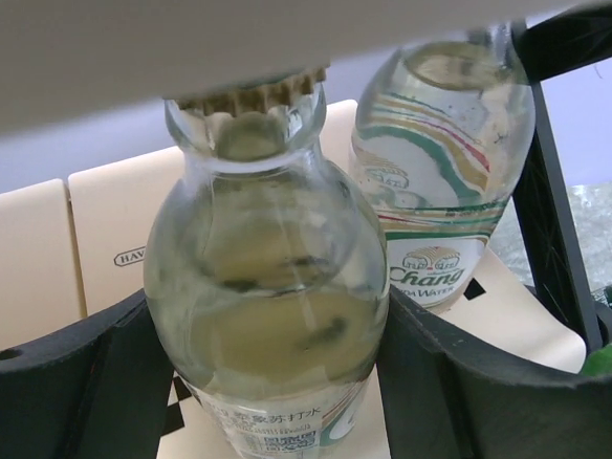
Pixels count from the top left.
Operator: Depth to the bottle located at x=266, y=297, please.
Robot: About 9 cm
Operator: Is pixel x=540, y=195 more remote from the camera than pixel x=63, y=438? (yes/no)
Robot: Yes
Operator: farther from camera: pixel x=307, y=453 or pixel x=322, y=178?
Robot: Pixel x=307, y=453
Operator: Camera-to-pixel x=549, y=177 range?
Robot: About 21 cm
